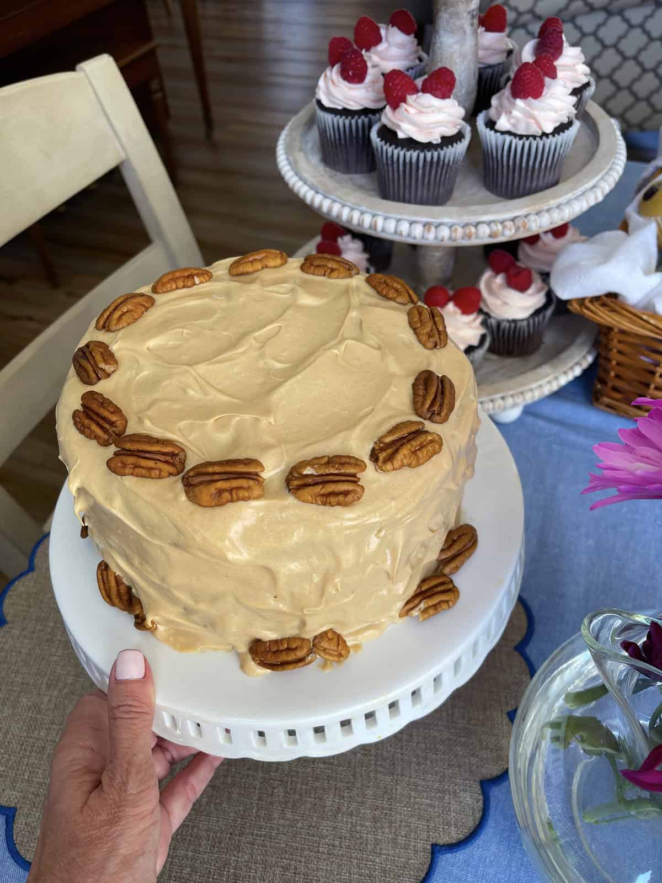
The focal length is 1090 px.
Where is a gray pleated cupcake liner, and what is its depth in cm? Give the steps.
Position in the image: (418, 170)
Opposite edges: (377, 174), (459, 167)
Span in the image = √((459 − 377)² + (174 − 167)²) = 82 px
Physical span ≈ 5.7 cm
Depth = focal length × physical span / span in the image = 1090 × 5.7 / 82 = 75.8 cm
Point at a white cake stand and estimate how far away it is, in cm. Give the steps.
Position in the image: (311, 691)
Opposite edges: (96, 684), (513, 606)
Span in the image = √((513 − 96)² + (684 − 606)²) = 424 px
Physical span ≈ 23.1 cm
Depth = focal length × physical span / span in the image = 1090 × 23.1 / 424 = 59.4 cm
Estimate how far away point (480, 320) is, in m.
0.817
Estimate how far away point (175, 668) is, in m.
0.594
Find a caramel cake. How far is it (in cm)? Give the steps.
Position in the image: (273, 457)
Opposite edges: (79, 351), (463, 560)
Span in the image = √((463 − 79)² + (560 − 351)²) = 437 px
Physical span ≈ 23.8 cm
Depth = focal length × physical span / span in the image = 1090 × 23.8 / 437 = 59.4 cm
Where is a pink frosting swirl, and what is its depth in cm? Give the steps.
Position in the image: (425, 117)
Opposite edges: (382, 118), (463, 116)
Span in the image = √((463 − 382)² + (118 − 116)²) = 81 px
Physical span ≈ 5.6 cm
Depth = focal length × physical span / span in the image = 1090 × 5.6 / 81 = 75.4 cm
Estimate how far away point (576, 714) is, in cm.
56.0
